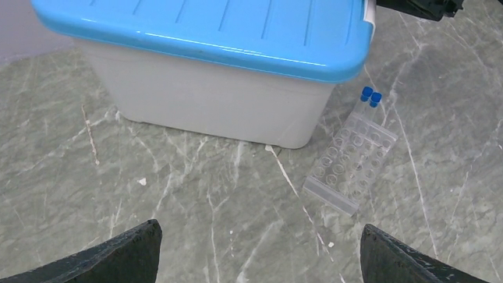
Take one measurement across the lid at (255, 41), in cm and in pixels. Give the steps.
Physical span ≈ 26.4 cm
Endpoints: (97, 41), (370, 41)
Span in pixels = 370 - 97 = 273 px
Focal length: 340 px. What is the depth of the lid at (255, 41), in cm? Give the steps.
Distance from the camera = focal length * physical span / span in pixels = 340 * 26.4 / 273 = 32.9 cm
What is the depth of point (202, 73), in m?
0.35
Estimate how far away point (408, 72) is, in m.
0.57
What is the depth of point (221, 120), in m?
0.44
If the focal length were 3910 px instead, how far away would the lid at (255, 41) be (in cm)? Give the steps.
Distance from the camera = focal length * physical span / span in pixels = 3910 * 26.4 / 273 = 378.1 cm
